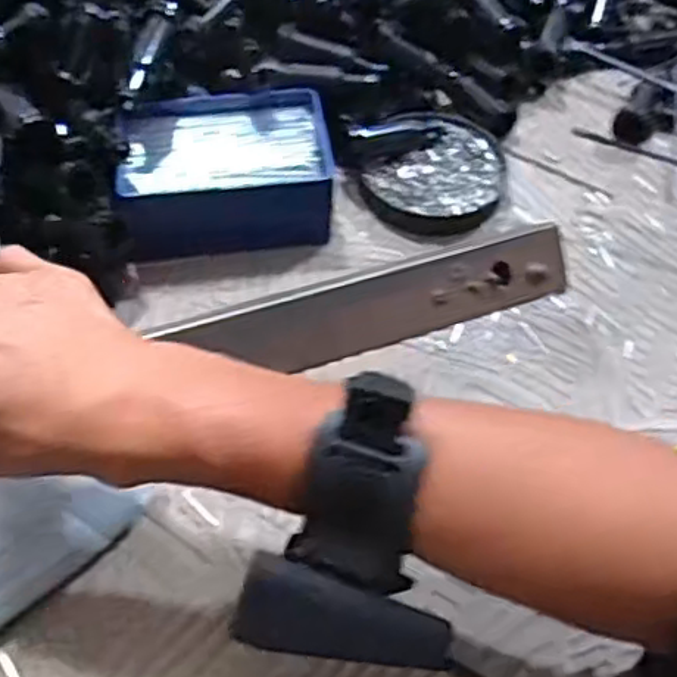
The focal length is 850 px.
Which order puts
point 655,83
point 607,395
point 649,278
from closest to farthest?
1. point 607,395
2. point 649,278
3. point 655,83

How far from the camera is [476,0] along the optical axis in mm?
538

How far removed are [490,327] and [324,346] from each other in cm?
8.7

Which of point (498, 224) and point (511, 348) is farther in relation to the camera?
point (498, 224)

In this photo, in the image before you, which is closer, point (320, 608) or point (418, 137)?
point (320, 608)

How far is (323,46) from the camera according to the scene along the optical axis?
48.0 centimetres

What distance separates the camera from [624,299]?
0.454m

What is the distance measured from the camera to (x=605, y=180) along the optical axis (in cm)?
50.5

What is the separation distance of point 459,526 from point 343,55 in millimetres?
315

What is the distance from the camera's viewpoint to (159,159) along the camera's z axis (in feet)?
1.508

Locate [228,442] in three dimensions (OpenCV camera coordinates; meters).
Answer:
(-0.035, 0.033, 0.272)

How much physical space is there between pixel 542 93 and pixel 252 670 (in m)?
0.404

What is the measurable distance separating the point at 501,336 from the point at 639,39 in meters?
0.272

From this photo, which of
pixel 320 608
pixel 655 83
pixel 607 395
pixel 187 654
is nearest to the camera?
pixel 320 608

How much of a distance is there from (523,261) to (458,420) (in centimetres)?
18.3

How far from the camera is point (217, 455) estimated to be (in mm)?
271

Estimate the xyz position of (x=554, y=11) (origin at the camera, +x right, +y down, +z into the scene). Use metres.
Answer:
(0.142, -0.215, 0.557)

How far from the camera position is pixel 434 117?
0.513 m

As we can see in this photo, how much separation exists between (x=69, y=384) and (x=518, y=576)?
0.154 m

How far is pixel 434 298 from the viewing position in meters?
0.431

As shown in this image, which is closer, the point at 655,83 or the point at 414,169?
the point at 414,169

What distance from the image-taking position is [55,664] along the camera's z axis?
0.328 metres

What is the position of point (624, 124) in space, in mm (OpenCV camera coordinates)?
(177, -132, 525)
